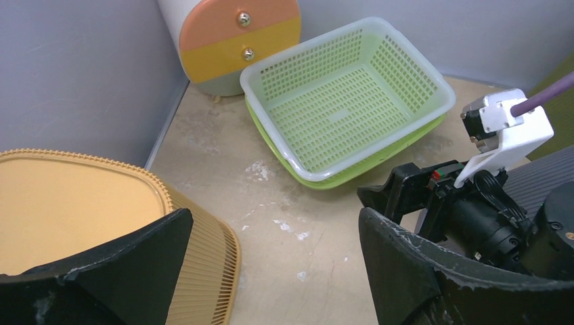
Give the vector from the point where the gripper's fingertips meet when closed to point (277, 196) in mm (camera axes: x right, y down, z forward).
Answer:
(-18, 35, 417)

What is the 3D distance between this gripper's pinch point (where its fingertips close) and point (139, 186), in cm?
16.3

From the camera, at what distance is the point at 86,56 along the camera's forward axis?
42.6 centimetres

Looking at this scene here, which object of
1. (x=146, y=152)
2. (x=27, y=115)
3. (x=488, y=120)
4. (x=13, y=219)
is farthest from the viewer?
(x=146, y=152)

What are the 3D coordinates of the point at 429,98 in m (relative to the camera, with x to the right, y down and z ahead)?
(0.280, -0.136, 0.586)

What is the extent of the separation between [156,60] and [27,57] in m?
0.255

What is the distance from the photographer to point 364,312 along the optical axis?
0.490 meters

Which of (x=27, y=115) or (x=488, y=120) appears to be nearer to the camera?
(x=488, y=120)

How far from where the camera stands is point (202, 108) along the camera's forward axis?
0.636 metres

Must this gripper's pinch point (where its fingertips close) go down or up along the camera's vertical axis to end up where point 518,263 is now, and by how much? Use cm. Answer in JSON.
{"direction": "down", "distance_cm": 4.6}

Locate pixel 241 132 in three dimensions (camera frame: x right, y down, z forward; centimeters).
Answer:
(-10.3, -7.0, 61.7)

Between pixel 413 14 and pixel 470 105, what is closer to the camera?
pixel 470 105

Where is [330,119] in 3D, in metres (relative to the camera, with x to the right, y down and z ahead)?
(0.086, -0.099, 0.628)

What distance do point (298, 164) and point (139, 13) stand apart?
39.1 cm

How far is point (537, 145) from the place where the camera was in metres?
0.212

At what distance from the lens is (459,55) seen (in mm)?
674

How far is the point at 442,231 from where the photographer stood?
0.270m

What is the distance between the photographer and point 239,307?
1.591ft

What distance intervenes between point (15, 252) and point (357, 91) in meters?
0.616

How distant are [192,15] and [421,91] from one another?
17.77 inches

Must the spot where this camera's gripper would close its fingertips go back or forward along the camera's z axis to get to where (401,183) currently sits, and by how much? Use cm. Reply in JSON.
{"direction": "forward", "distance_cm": 9.6}

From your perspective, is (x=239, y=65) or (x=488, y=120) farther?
(x=239, y=65)

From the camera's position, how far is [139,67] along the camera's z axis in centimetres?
54.2

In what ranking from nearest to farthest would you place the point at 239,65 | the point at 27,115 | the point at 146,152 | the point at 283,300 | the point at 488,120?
the point at 488,120
the point at 27,115
the point at 283,300
the point at 239,65
the point at 146,152

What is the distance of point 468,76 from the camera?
70.5cm

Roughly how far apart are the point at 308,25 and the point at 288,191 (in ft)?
1.324

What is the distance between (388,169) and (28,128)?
1.920 feet
